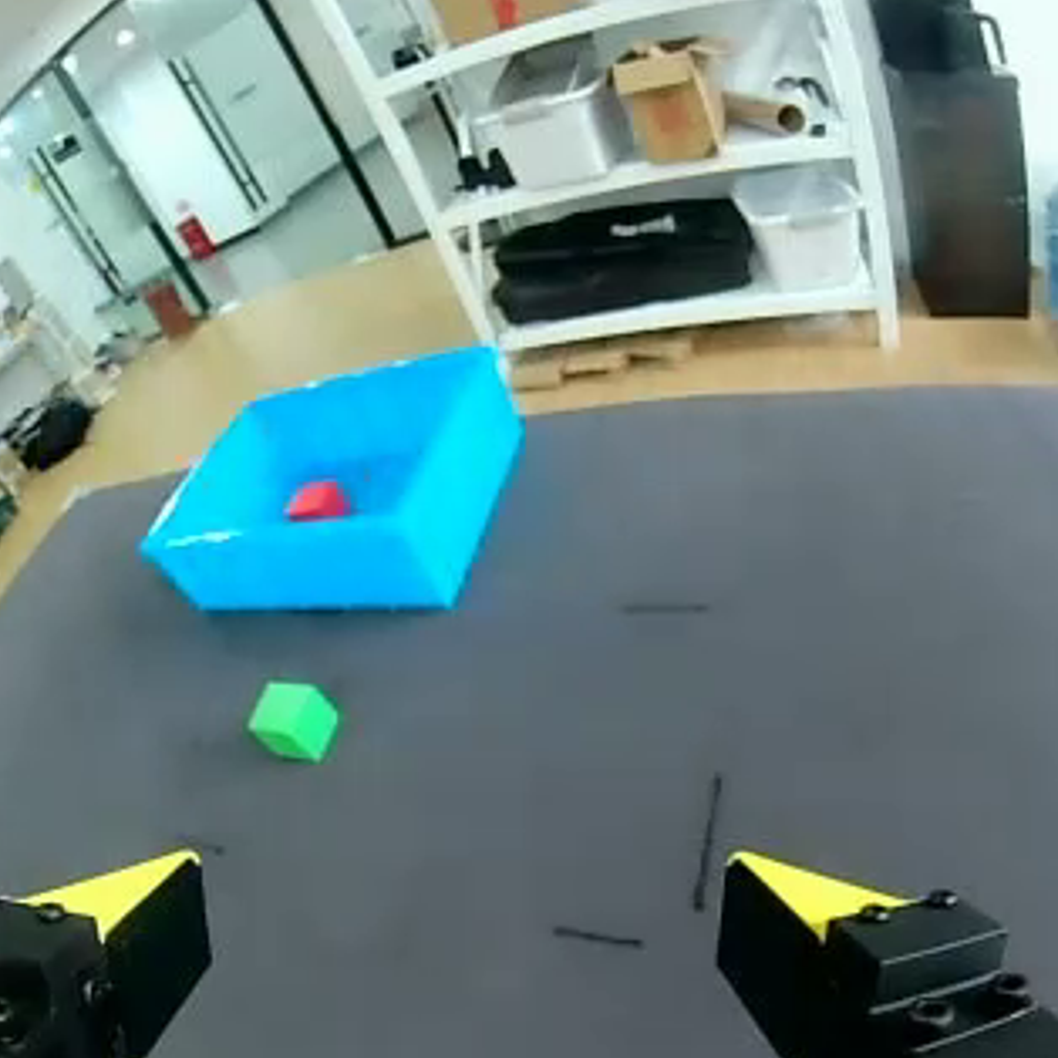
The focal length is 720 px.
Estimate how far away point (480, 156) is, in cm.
165.2
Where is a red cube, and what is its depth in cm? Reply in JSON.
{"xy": [318, 500], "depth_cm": 47.1}
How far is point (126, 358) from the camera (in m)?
4.131
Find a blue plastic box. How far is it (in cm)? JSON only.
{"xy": [416, 527], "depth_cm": 36.5}
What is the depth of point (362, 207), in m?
3.355
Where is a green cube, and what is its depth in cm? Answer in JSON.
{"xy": [298, 726], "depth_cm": 35.3}
